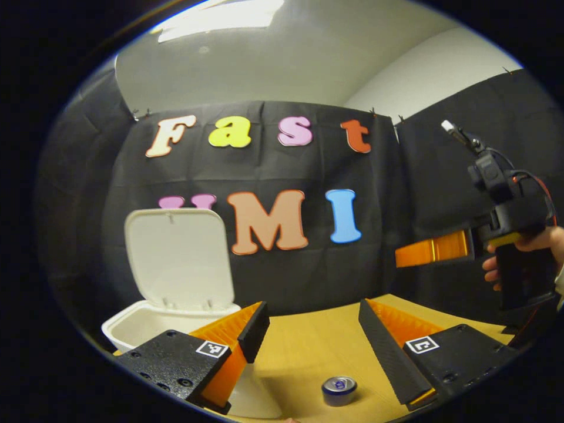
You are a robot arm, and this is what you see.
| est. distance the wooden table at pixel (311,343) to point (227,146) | 998 millimeters |
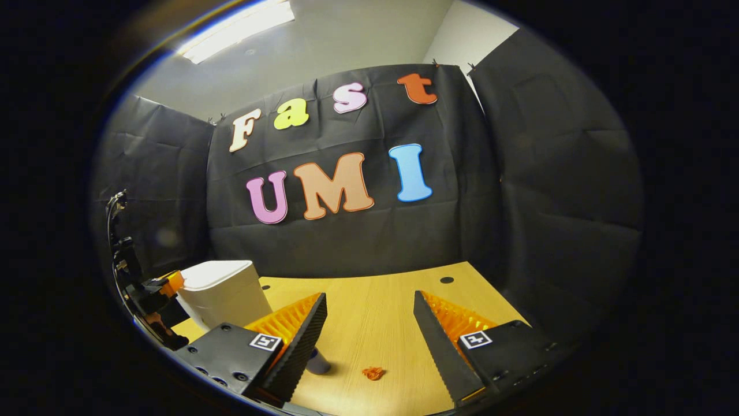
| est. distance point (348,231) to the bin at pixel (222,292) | 662 millimeters |
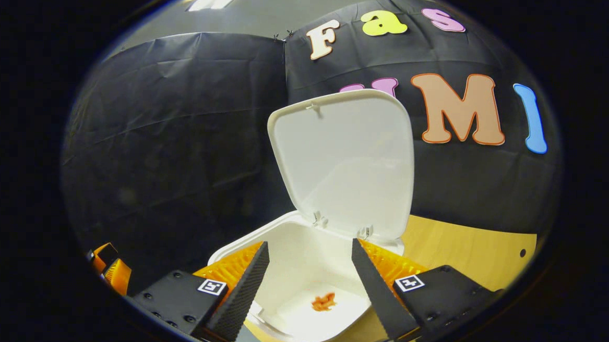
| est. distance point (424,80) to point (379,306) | 765 millimeters |
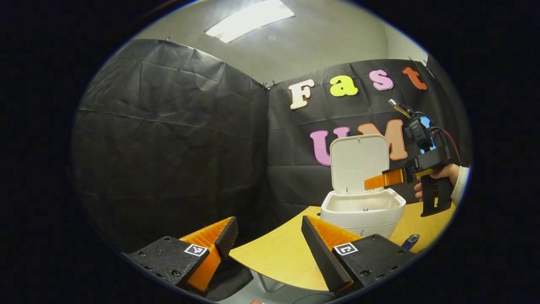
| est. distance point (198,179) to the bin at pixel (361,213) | 653 millimeters |
